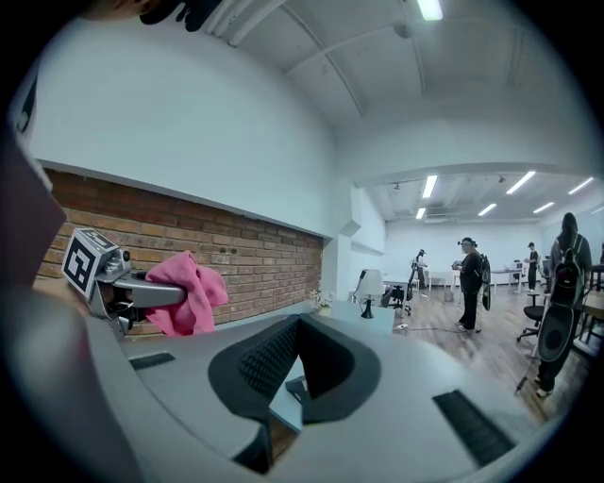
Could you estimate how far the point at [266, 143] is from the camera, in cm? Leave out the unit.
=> 83.2
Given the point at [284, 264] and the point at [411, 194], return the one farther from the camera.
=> point at [411, 194]
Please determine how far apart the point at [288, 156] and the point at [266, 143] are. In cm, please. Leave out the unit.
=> 21.6
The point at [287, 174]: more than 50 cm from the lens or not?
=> Yes.
